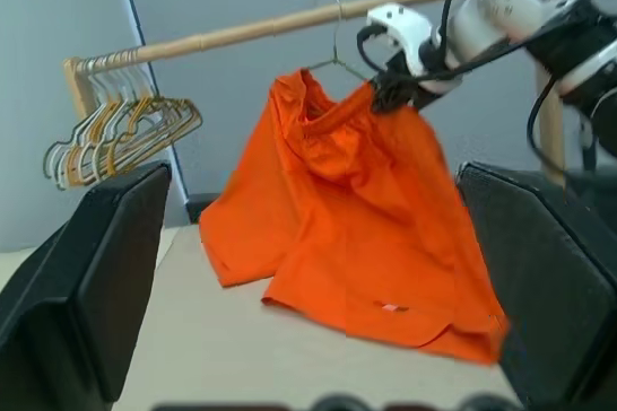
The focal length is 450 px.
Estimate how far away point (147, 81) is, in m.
0.77
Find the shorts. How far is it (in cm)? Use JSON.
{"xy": [347, 209], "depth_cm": 59.5}
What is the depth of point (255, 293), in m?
0.54
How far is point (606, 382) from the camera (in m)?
0.06
